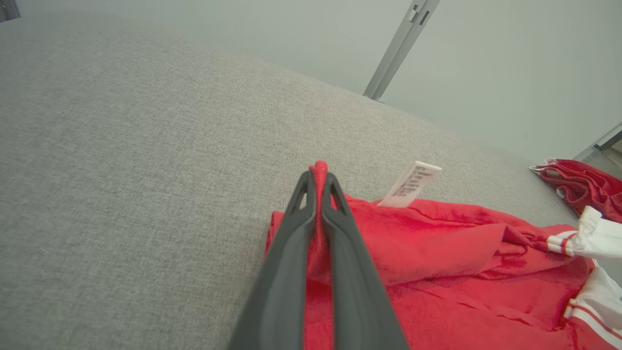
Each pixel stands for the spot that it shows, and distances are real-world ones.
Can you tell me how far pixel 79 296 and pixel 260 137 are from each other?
6.26 inches

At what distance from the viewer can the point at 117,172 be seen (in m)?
0.15

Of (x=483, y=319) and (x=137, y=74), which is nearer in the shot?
(x=483, y=319)

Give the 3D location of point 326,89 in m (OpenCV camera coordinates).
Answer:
(0.023, -0.119, 0.361)

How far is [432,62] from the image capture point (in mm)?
667

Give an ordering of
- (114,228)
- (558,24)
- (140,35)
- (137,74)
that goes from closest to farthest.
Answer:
(114,228) < (137,74) < (140,35) < (558,24)

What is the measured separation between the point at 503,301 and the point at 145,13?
32.62 inches

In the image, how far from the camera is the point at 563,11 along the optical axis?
575mm

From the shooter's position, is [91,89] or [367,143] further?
[367,143]

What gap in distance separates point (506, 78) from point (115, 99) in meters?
0.93

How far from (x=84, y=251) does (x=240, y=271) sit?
0.08 metres

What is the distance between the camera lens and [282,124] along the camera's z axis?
0.806 feet

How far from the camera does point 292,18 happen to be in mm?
579

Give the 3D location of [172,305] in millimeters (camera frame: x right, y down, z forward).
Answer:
(-72, 72, 119)

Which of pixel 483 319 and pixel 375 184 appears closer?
pixel 483 319

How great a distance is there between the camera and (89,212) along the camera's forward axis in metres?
0.13

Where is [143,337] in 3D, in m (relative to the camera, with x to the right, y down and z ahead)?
(-0.081, 0.082, 0.108)

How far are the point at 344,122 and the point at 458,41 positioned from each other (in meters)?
0.56

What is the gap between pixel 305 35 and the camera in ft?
1.99

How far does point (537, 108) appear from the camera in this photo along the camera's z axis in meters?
0.77

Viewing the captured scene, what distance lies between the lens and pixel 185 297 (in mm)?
123

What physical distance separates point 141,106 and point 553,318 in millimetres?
395

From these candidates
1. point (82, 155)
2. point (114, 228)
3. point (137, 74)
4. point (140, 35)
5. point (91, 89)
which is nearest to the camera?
point (114, 228)
